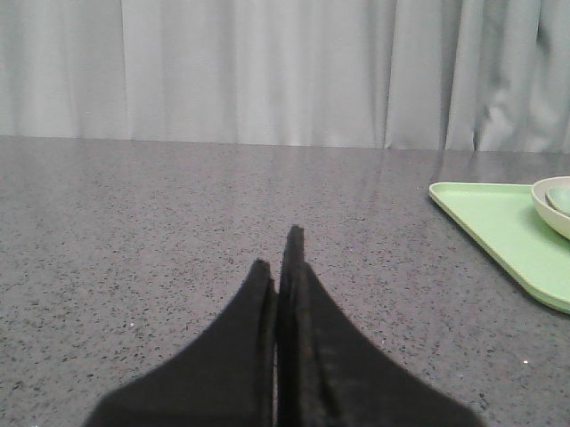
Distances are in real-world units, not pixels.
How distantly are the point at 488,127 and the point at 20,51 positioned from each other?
798 mm

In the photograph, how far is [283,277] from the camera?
12.2 centimetres

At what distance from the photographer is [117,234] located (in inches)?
15.48

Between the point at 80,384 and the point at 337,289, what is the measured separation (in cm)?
17.3

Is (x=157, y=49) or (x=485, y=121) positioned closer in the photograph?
(x=157, y=49)

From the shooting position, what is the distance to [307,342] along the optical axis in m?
0.076

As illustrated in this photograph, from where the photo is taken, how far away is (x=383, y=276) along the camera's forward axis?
1.115 ft

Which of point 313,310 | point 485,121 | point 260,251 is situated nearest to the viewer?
point 313,310

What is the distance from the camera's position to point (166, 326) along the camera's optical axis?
27.1 cm

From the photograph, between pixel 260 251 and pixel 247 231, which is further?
pixel 247 231

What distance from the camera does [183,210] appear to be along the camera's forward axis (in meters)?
0.451

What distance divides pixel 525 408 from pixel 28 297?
0.305 m

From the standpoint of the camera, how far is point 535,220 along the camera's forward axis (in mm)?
464

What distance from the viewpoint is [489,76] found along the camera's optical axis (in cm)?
76.8

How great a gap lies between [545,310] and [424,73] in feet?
1.715

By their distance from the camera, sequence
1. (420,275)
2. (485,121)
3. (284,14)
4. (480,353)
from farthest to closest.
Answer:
(485,121) > (284,14) > (420,275) > (480,353)

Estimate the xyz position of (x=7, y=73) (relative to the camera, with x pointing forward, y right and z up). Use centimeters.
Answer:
(71.1, -44.9, 19.5)

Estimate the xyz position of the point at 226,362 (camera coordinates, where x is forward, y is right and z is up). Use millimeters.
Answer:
(66, -9, -25)

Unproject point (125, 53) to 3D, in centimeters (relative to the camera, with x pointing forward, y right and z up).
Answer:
(70.6, -25.8, 22.5)

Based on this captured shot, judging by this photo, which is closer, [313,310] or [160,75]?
[313,310]

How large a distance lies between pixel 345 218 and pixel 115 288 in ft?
0.761

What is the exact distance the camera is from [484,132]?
0.793 m

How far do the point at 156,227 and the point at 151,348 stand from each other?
0.172m
